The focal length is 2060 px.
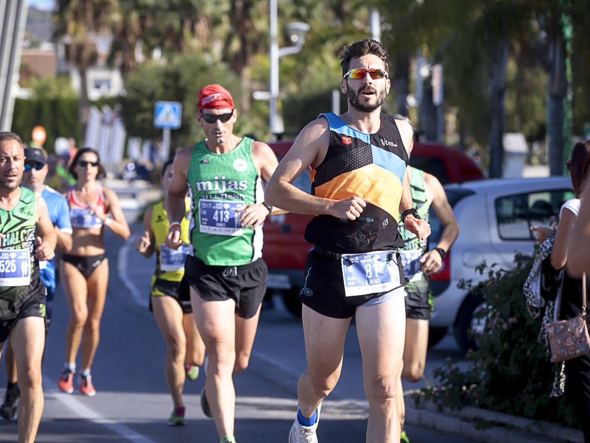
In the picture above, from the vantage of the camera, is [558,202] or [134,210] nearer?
[558,202]

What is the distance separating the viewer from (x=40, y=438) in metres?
13.7

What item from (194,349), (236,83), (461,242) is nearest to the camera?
(194,349)

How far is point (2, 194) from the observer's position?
12.2 meters

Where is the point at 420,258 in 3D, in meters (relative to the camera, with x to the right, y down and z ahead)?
(0.78, 0.23, 12.77)

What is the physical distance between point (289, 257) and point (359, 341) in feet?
42.5

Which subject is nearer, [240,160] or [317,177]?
[317,177]

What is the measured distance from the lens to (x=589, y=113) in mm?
31275

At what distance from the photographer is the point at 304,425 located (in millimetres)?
10672

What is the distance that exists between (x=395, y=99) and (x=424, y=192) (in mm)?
44507

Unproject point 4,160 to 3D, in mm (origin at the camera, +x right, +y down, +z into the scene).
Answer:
(-1695, -357, 12051)

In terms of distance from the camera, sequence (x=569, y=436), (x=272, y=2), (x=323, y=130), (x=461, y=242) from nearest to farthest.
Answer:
(x=323, y=130)
(x=569, y=436)
(x=461, y=242)
(x=272, y=2)

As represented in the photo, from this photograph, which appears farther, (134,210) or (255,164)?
(134,210)

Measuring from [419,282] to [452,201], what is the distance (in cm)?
646

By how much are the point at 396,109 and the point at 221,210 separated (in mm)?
40175

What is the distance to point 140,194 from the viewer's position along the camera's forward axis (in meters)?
79.9

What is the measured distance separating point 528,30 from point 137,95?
4774cm

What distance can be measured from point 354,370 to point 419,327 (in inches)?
221

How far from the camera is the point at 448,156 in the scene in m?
23.6

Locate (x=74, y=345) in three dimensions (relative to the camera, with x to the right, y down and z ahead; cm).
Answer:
(-182, 102, 1698)

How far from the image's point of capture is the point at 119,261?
39.4 meters

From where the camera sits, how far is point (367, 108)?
984 cm

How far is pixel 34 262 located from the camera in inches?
494
